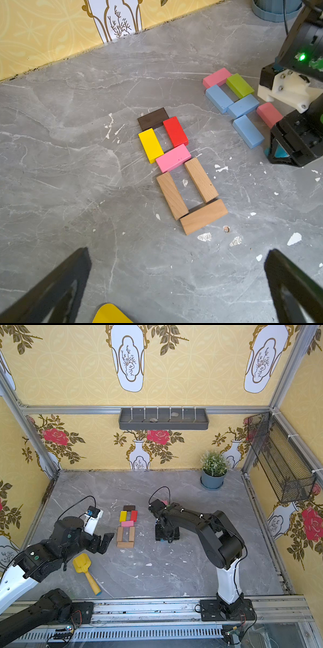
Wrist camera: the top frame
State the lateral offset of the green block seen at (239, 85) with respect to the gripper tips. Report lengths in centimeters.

right by 13.9cm

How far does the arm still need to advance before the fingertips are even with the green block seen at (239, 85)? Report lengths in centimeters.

34.3cm

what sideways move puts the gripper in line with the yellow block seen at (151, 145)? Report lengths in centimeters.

left by 4.4cm

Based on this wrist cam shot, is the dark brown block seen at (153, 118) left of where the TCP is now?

yes

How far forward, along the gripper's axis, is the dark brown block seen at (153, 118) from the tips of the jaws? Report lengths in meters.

0.295m

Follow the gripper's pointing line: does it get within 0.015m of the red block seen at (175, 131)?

no

